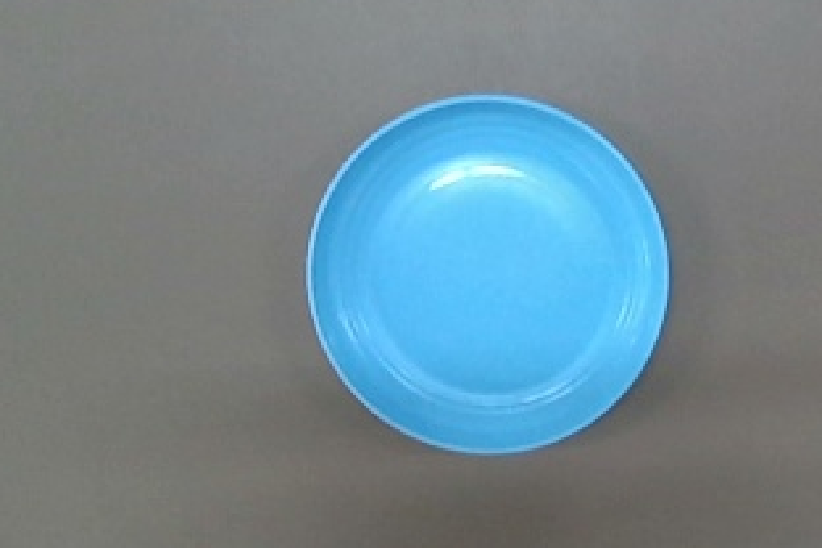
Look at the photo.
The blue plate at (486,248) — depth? Approximately 57.5 cm.
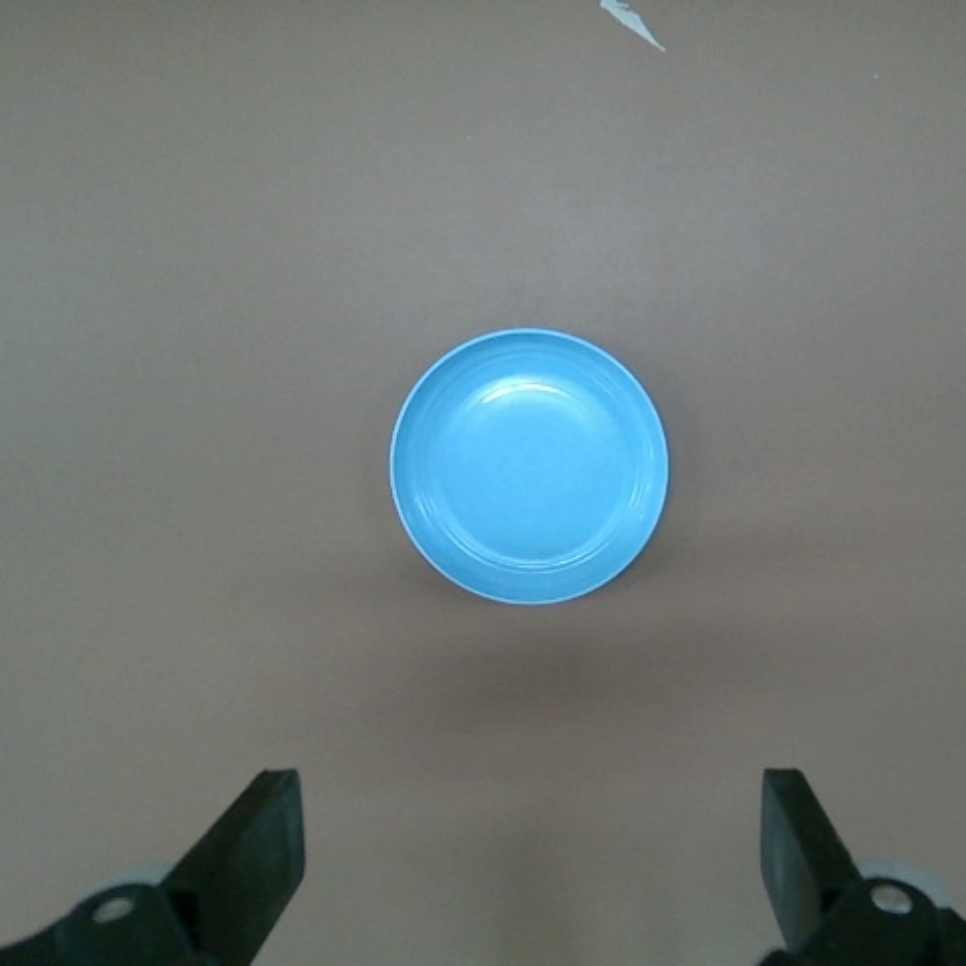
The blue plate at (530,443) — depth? Approximately 57.0 cm.
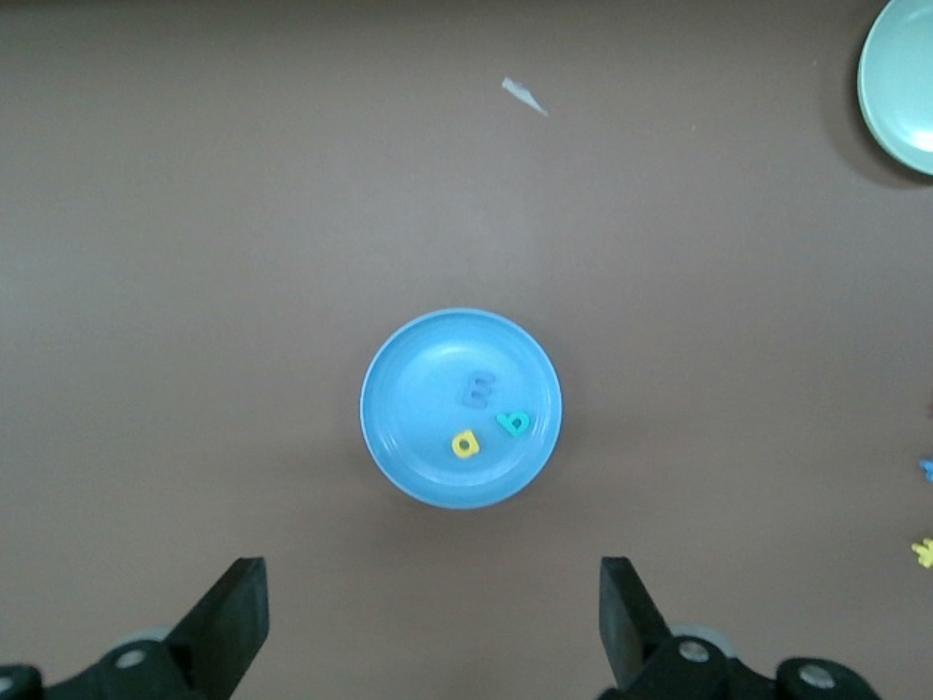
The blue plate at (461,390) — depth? Approximately 57.2 cm.
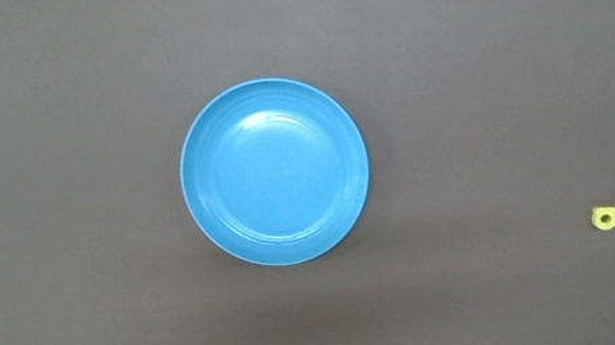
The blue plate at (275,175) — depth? Approximately 56.9 cm.
